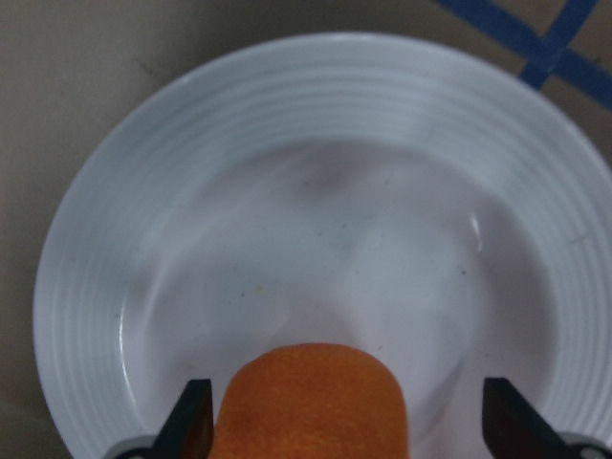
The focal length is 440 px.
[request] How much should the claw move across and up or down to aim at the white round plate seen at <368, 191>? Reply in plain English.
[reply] 1.0 cm to the right and 7.1 cm up in the end effector's frame.
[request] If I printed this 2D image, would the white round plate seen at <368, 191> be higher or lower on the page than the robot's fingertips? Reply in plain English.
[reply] In the 2D image, the white round plate seen at <368, 191> appears higher than the robot's fingertips.
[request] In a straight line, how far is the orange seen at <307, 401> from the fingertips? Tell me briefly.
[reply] 1.6 cm, roughly.
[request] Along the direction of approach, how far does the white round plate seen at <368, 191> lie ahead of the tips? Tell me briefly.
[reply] Approximately 1.3 cm.
